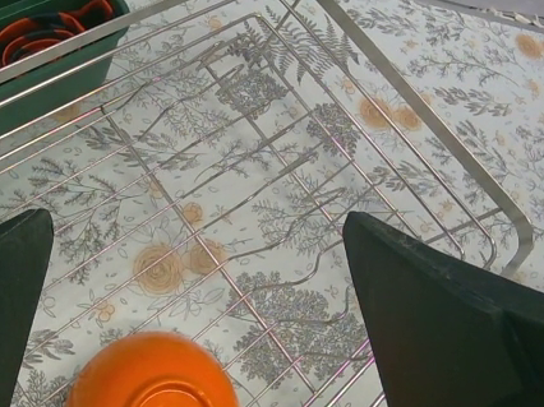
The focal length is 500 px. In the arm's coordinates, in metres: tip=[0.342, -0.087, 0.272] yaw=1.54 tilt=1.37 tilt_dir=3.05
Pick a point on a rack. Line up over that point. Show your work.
Rack: pixel (244, 292)
Going straight down, the gripper lands at: (96, 341)
Error right in the image ≈ 0.115 m
Error up in the image ≈ 0.044 m
Image right, in the arm's axes = (cos(yaw), sin(yaw)) = (cos(1.54), sin(1.54)) = (0.031, 1.000)
Image up, in the arm's axes = (-sin(yaw), cos(yaw)) = (-1.000, 0.031)
Move = error right × image right + error up × image up = 0.115 × (0.031, 1.000) + 0.044 × (-1.000, 0.031) = (-0.040, 0.116) m
Goal = tip + move = (0.342, -0.087) + (-0.040, 0.116) = (0.302, 0.029) m
Distance to move = √((-0.040)² + 0.116²) = 0.123 m
Lined up before moving (within 0.02 m)? 0.123 ≥ 0.02, so no
